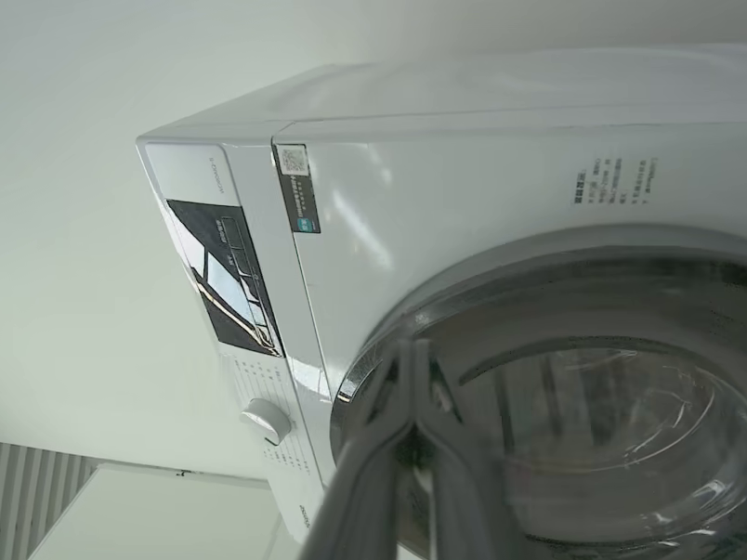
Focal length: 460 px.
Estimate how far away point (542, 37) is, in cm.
75.5
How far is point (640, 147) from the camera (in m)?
0.28
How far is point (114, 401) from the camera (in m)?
1.61
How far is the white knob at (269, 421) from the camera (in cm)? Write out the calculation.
Real size ≈ 5.5 cm
Edges: (249, 403), (286, 436)
Size in the image = √((286 - 249)² + (436 - 403)²) = 50 px
Depth = focal length × real size / size in the image = 460 × 5.5 / 50 = 50.6 cm
